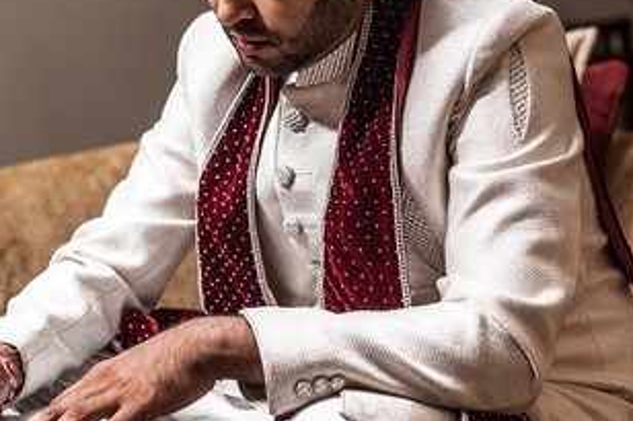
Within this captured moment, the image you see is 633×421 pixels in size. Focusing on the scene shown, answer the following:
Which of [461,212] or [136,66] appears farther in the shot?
[136,66]

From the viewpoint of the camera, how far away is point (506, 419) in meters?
1.63

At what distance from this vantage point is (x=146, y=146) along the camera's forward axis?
2.10m

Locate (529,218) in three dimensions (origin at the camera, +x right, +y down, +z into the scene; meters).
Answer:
(0.21, 0.01, 1.64)

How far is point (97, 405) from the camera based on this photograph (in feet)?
5.10

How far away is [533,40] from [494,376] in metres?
0.38

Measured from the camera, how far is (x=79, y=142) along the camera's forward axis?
5.05 meters

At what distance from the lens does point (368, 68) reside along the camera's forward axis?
1832 millimetres

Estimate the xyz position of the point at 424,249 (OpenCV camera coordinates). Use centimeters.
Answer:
(11, 4, 180)

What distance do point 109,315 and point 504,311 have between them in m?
0.53

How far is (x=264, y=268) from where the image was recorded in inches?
76.3

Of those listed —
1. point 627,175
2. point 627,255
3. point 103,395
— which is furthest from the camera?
point 627,175

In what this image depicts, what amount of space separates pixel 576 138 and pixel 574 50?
1.22 metres

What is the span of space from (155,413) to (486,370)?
0.31m

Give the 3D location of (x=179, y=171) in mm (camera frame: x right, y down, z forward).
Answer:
(-166, -47, 2053)

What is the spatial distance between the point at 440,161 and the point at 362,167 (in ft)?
0.29

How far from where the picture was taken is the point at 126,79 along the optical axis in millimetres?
5112

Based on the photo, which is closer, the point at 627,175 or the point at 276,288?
the point at 276,288

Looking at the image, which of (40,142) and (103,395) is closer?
(103,395)

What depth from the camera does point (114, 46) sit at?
5095 millimetres

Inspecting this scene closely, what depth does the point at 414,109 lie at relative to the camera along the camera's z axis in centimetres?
176

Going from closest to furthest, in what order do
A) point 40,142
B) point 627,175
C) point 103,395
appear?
1. point 103,395
2. point 627,175
3. point 40,142

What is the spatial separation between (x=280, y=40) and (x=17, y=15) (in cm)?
331
